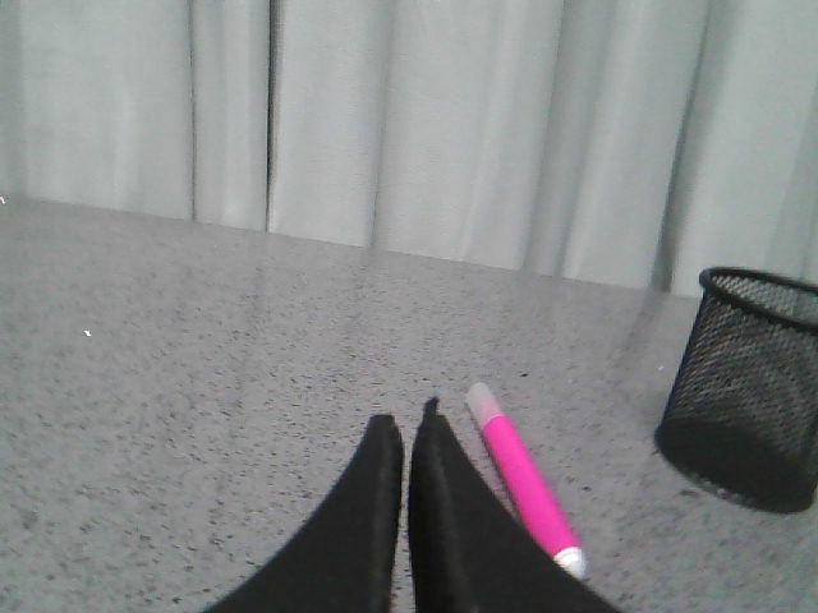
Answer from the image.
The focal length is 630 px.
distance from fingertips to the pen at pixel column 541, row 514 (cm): 16.6
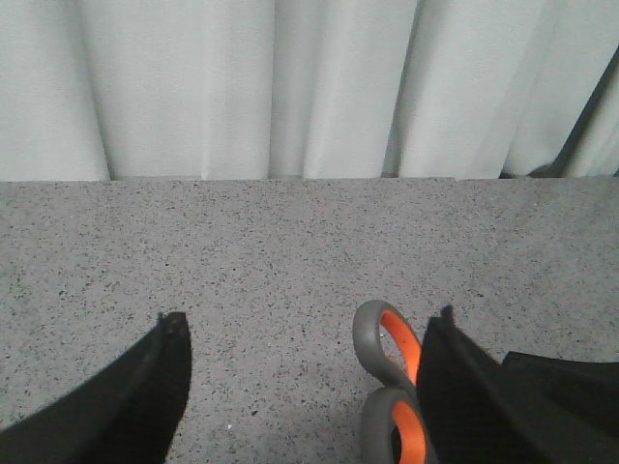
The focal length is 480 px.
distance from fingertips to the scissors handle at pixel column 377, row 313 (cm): 8.8
